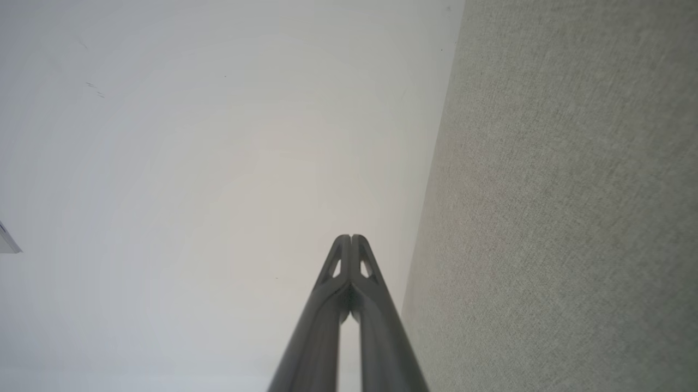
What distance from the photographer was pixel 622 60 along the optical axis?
113 mm

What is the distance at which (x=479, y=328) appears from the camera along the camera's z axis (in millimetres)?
234

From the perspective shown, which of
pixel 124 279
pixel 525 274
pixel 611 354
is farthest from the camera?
pixel 124 279

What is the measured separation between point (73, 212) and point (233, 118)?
1.240ft

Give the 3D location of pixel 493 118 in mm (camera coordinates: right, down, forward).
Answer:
(122, -64, 220)

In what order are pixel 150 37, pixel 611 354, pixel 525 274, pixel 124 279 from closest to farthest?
pixel 611 354, pixel 525 274, pixel 150 37, pixel 124 279

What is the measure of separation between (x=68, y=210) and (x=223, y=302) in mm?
358

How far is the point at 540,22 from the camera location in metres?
0.165

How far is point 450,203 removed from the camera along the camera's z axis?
306 mm

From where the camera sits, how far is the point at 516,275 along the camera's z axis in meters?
0.187

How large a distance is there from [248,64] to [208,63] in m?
0.065

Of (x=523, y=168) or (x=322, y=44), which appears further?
(x=322, y=44)

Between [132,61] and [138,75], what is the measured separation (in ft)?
0.075

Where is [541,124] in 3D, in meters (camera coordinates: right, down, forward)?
(0.122, -0.044, 0.163)

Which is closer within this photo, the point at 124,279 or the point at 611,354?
the point at 611,354

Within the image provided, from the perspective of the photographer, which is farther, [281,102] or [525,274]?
[281,102]

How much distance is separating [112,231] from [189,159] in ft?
0.773

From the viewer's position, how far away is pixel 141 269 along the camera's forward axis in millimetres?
567

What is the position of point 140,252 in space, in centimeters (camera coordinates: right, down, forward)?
(-43.0, 12.0, 55.3)

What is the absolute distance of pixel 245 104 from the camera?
1.524ft

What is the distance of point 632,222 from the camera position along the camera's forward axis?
111 millimetres

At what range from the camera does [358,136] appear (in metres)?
0.500

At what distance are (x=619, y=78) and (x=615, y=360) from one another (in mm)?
132
